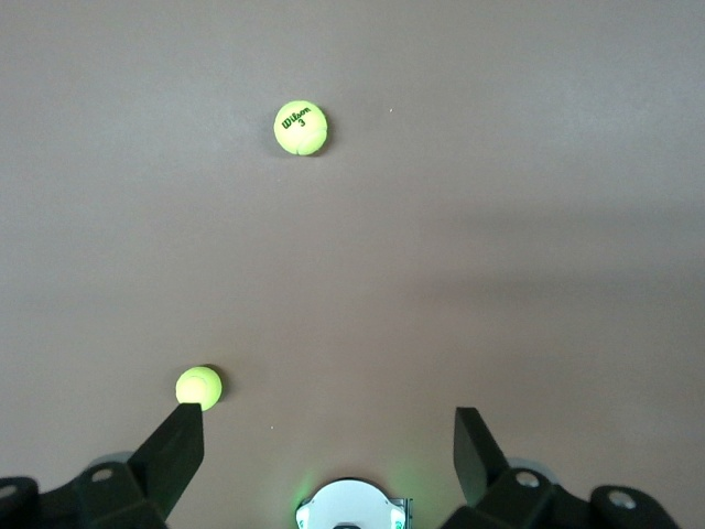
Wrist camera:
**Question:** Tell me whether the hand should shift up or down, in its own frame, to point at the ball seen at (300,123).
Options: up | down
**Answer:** up

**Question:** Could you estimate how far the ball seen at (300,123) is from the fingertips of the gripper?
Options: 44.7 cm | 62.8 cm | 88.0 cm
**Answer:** 44.7 cm

